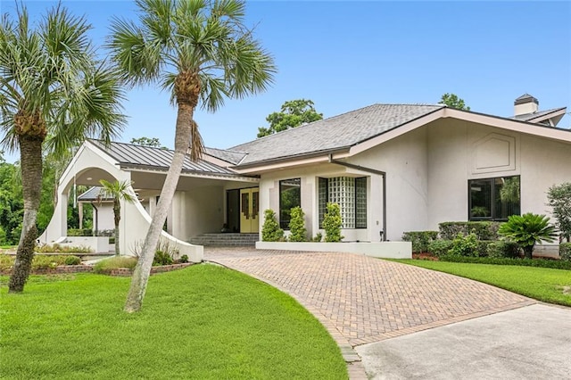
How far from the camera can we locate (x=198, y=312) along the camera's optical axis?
698cm

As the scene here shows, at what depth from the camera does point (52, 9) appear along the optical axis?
794 centimetres

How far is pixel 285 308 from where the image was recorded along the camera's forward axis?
7559 millimetres

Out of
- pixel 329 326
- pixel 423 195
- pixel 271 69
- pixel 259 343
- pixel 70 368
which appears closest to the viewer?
pixel 70 368

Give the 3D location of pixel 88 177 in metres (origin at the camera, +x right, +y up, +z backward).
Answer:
(-8.85, 0.54, -19.98)

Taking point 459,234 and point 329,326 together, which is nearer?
point 329,326

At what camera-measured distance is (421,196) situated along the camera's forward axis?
61.9 ft

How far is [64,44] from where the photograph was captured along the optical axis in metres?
8.08

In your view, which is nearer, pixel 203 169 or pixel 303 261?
pixel 303 261

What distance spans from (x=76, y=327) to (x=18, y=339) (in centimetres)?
69

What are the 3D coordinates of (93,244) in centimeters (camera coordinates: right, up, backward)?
(-810, -231, -1873)

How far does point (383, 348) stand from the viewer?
605cm

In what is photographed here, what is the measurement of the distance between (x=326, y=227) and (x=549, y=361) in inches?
439

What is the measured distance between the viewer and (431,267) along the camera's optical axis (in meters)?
12.7

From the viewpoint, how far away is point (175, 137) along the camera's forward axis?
777cm

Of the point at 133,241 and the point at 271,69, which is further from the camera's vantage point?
the point at 133,241

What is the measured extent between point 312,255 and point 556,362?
30.0 ft

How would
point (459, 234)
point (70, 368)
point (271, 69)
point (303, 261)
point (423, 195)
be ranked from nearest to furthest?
point (70, 368) < point (271, 69) < point (303, 261) < point (459, 234) < point (423, 195)

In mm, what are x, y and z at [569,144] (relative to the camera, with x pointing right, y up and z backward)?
(9606, 1523, -15023)

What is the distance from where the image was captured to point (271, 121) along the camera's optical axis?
4200cm

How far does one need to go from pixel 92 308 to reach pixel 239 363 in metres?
3.32

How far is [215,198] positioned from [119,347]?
18439 mm

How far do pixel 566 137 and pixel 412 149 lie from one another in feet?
19.5
